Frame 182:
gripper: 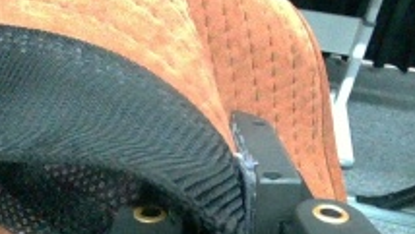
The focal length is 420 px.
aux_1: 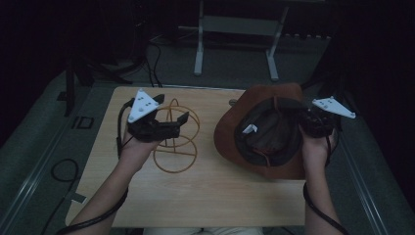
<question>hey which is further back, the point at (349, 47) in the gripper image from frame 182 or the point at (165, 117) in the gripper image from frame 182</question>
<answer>point at (349, 47) in the gripper image from frame 182</answer>
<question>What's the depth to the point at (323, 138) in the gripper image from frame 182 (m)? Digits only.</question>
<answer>0.158</answer>
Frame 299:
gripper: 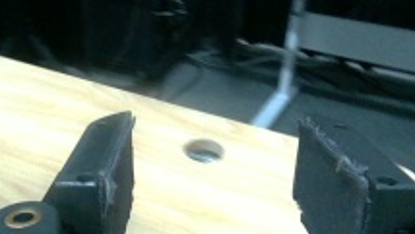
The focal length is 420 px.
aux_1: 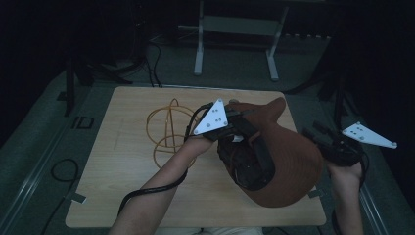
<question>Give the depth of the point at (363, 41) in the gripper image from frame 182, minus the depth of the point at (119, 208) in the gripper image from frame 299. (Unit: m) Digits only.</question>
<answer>1.505</answer>
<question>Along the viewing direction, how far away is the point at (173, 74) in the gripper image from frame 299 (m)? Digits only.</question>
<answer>2.040</answer>
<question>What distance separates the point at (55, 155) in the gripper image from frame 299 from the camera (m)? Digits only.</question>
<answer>0.517</answer>
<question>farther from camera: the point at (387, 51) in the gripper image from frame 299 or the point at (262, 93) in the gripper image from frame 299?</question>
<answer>point at (262, 93) in the gripper image from frame 299</answer>
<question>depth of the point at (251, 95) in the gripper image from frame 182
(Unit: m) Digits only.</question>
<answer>0.151</answer>
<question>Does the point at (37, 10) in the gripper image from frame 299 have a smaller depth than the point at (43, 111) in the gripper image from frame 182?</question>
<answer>no</answer>
